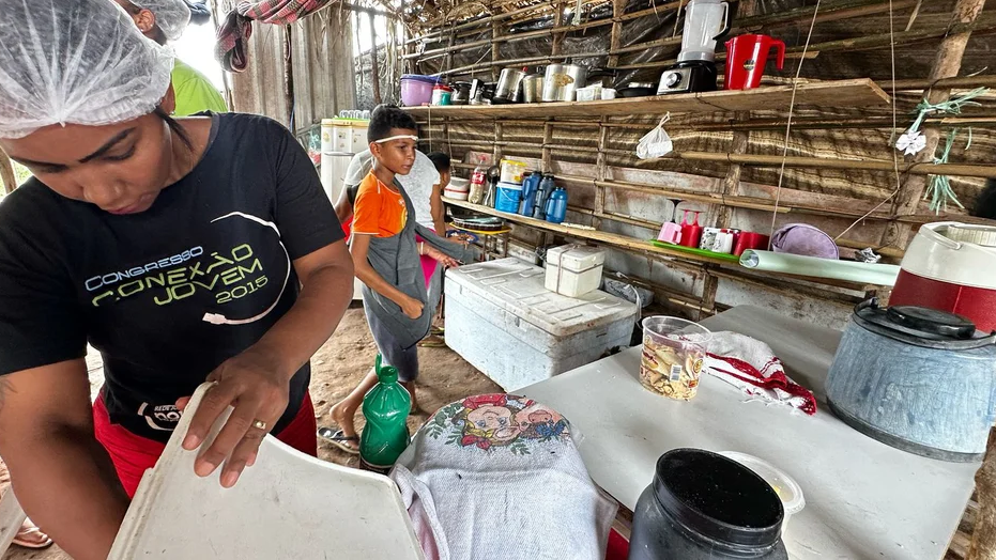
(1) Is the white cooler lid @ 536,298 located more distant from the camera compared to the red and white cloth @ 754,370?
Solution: yes
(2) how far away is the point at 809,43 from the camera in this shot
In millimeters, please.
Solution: 1465 millimeters
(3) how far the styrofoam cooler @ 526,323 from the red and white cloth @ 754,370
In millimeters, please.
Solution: 840 millimeters
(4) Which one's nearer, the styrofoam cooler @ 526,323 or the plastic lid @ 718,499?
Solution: the plastic lid
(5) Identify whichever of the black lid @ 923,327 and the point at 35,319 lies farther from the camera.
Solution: the black lid @ 923,327
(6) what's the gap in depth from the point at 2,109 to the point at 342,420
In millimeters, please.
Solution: 1264 millimeters
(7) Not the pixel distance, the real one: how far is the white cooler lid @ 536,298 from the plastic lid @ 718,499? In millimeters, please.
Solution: 1328 millimeters
